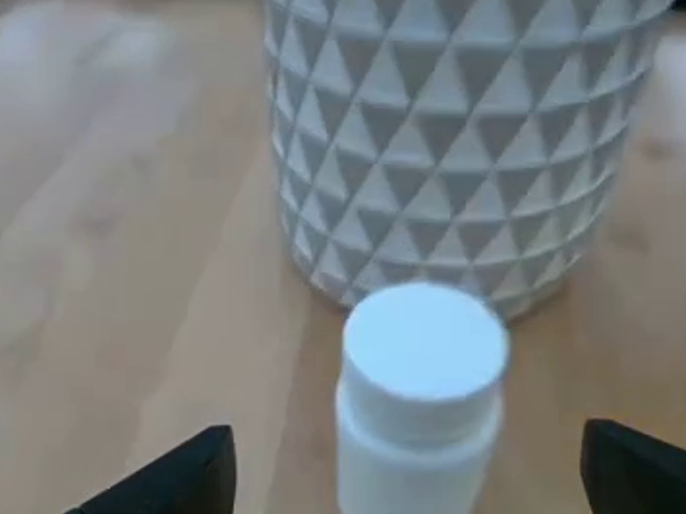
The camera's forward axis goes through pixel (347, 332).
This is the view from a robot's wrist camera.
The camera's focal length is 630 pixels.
camera frame (x right, y down, z forward): where is the white bottle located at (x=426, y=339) relative to the fingertip point, in cm?

(0.7, -1.8, 2.6)

